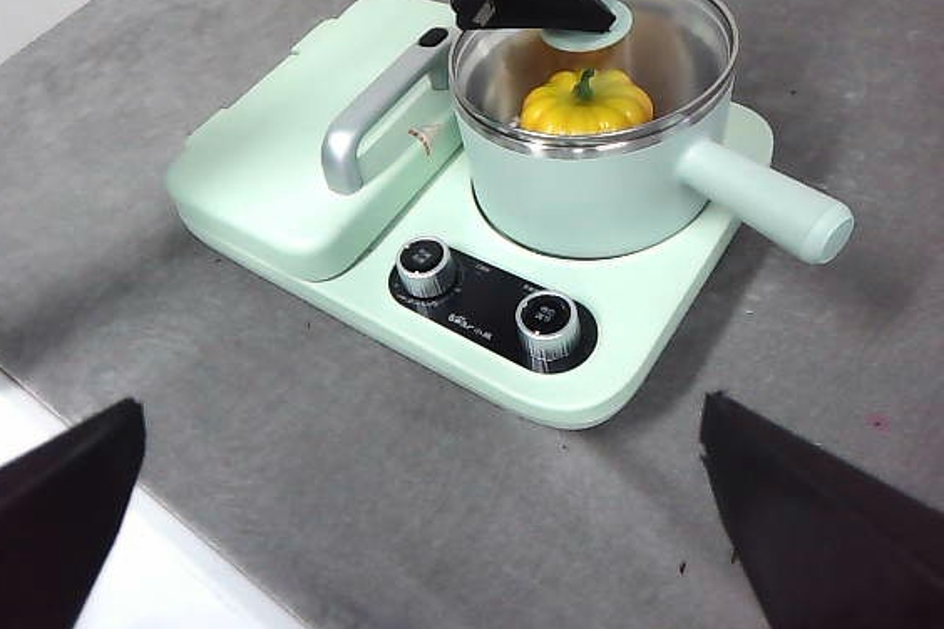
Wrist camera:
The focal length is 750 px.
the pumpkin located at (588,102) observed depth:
45.3 centimeters.
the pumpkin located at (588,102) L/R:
Right.
